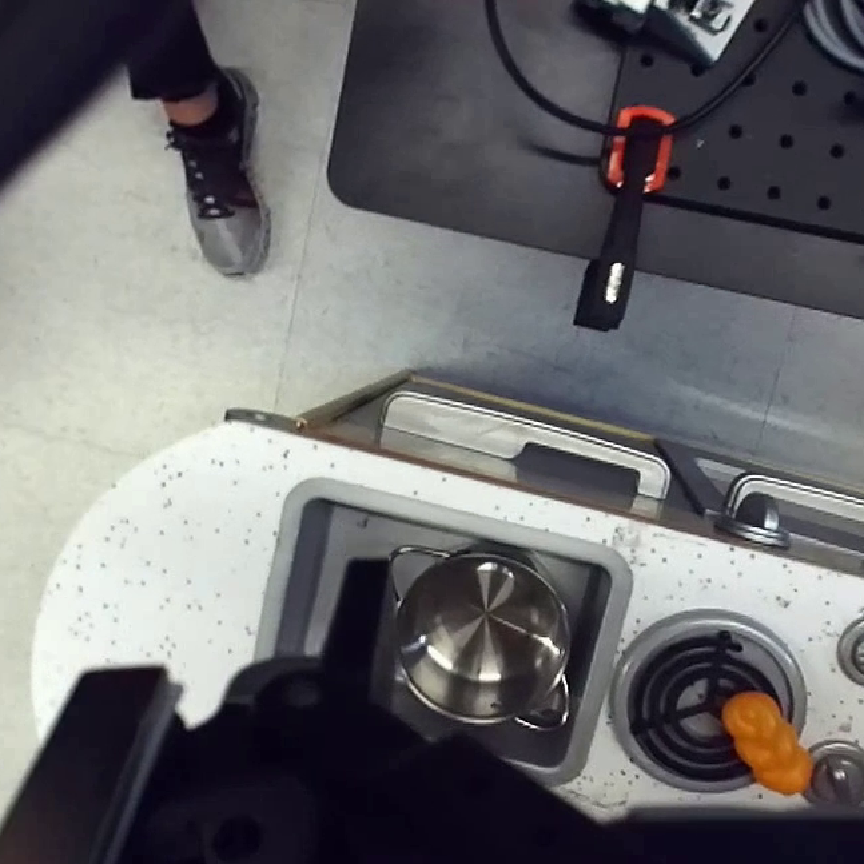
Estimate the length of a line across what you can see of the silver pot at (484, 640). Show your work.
True size ~ 12.8 cm
Edges: (483, 553), (483, 725)
Size in the image = 725 - 553 = 172 px
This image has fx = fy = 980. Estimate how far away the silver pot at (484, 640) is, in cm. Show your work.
Distance from the camera = focal length * true size / size in the image = 980 * 12.8 / 172 = 72.9 cm
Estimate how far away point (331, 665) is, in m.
0.124
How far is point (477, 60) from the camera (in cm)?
52.0
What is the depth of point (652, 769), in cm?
70.3
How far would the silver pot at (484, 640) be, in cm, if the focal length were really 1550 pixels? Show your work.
Distance from the camera = focal length * true size / size in the image = 1550 * 12.8 / 172 = 115.3 cm
